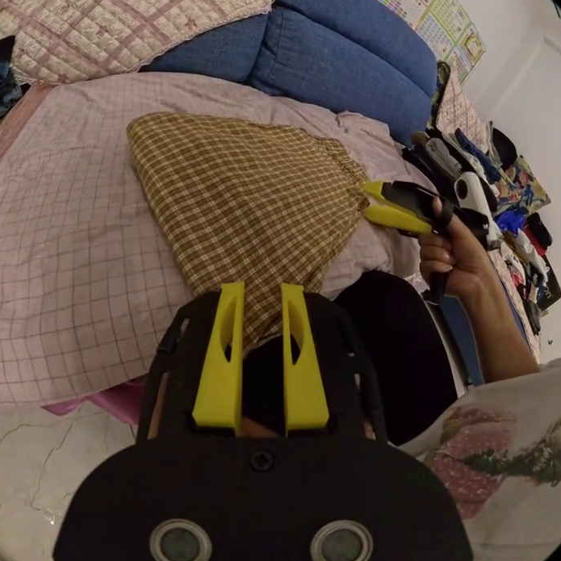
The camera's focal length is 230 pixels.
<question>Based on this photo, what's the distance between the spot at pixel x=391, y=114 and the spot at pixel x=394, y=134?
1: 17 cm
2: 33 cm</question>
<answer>1: 17 cm</answer>
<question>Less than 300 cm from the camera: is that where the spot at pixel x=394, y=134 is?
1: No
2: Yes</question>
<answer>2: Yes</answer>
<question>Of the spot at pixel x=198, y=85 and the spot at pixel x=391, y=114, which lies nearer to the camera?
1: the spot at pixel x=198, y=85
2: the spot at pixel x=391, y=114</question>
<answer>1: the spot at pixel x=198, y=85</answer>
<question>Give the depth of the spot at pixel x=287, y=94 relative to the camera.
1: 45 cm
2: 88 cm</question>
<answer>2: 88 cm</answer>
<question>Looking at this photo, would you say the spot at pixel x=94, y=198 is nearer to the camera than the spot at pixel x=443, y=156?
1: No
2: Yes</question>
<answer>2: Yes</answer>
